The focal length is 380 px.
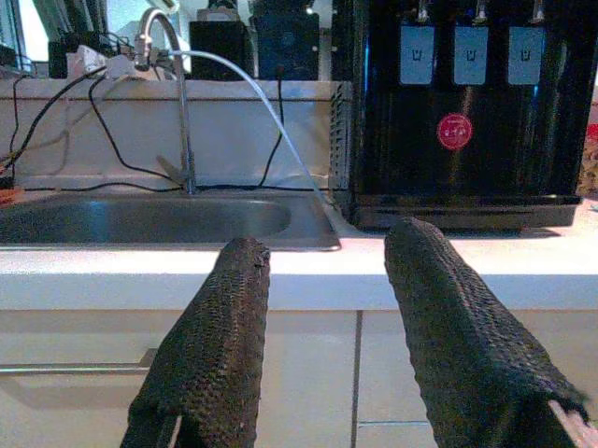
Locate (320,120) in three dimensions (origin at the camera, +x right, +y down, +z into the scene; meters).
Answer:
(0.037, -0.212, 0.786)

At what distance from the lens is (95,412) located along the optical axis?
0.380m

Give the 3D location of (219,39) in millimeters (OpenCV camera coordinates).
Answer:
(-170, -377, 778)

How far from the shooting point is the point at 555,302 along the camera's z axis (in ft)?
1.161

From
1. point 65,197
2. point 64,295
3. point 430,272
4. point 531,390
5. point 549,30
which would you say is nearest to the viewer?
point 531,390

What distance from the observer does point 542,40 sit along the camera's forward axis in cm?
45.3

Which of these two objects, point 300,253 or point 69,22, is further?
point 69,22

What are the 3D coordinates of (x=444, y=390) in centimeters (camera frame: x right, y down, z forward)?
(2.5, 2.9, 6.6)

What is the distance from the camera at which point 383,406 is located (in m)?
0.390

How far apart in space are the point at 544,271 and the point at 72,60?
33.42 inches

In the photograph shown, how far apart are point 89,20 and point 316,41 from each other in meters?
0.445

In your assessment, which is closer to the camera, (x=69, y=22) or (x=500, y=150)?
(x=500, y=150)

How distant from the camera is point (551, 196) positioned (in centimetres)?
47.8

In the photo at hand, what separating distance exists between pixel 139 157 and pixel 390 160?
1.819 ft

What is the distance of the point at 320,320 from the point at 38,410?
29.5 cm

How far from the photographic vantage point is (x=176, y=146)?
79.2cm

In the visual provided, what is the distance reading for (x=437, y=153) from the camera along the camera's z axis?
0.483 m

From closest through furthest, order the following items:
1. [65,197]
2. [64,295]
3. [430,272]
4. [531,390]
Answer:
1. [531,390]
2. [430,272]
3. [64,295]
4. [65,197]

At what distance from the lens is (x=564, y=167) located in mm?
477

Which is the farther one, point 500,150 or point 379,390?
point 500,150

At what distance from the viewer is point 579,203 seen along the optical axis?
47.1 centimetres

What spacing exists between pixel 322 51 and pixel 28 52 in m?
0.615

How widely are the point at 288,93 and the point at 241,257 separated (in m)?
0.729
